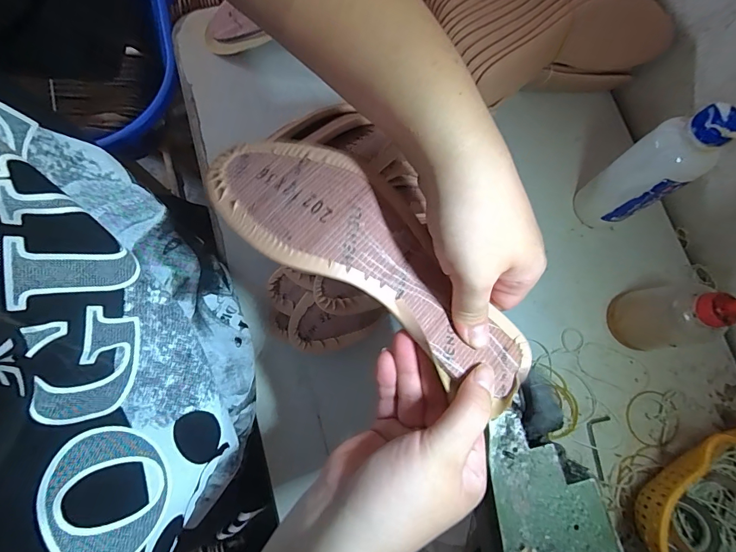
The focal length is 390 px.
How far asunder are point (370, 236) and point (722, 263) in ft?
1.409

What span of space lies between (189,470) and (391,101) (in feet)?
0.701

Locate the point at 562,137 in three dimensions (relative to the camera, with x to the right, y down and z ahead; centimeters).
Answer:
(23.3, -16.5, 46.9)

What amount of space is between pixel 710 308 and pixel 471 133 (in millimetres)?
301

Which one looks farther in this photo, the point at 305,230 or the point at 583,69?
the point at 583,69

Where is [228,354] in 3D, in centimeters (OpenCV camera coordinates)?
(-12.6, 7.1, 35.6)

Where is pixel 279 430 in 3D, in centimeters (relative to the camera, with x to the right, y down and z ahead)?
(-9.2, 16.1, 40.9)

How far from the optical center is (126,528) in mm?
170

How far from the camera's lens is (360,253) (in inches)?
8.81

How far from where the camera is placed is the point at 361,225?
224mm

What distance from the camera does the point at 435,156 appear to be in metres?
0.184

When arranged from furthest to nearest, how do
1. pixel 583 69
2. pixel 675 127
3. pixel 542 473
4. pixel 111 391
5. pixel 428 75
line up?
pixel 583 69
pixel 675 127
pixel 542 473
pixel 111 391
pixel 428 75

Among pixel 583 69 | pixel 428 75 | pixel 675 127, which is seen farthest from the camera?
pixel 583 69

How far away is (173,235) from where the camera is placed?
27.9cm

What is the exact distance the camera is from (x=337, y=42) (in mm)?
184

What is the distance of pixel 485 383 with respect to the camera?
0.738 feet

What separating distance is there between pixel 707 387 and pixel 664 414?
6.0 centimetres

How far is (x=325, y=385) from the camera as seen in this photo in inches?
17.00

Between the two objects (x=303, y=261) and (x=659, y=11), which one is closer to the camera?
(x=303, y=261)

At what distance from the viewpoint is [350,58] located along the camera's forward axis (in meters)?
0.185

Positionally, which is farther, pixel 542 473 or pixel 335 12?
pixel 542 473

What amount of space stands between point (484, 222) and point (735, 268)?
1.314ft

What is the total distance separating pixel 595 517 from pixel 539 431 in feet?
0.179
